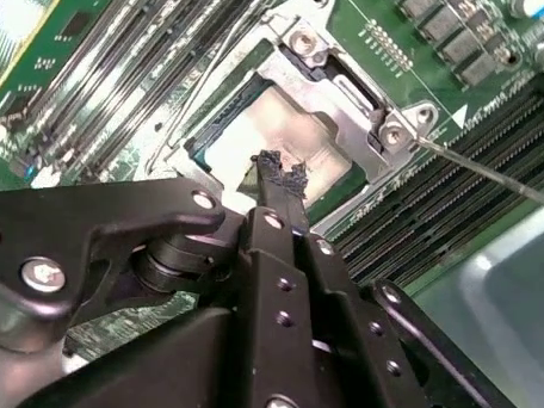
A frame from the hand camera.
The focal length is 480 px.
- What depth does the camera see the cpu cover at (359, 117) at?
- 16.0 centimetres.
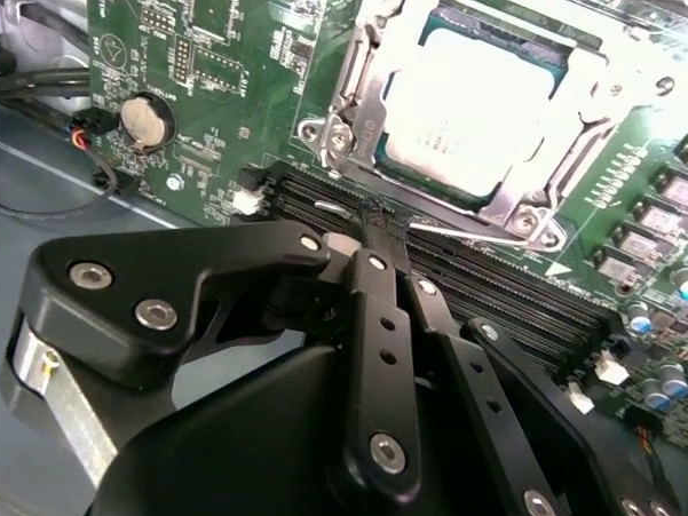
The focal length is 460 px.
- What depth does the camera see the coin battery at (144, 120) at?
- 17.9 centimetres.
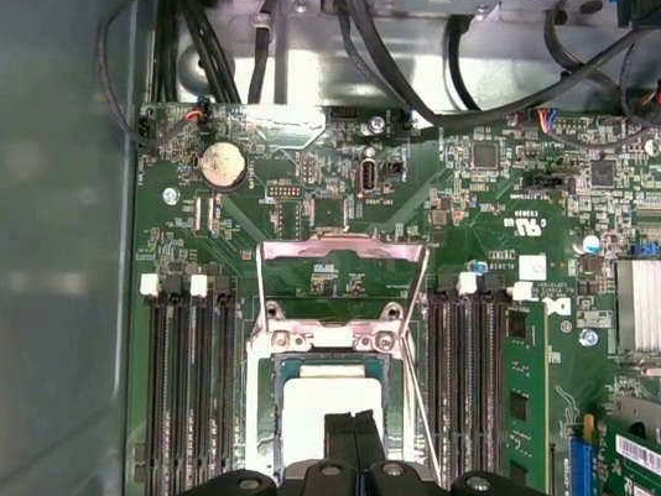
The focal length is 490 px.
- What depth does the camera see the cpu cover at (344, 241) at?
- 22.5 centimetres.
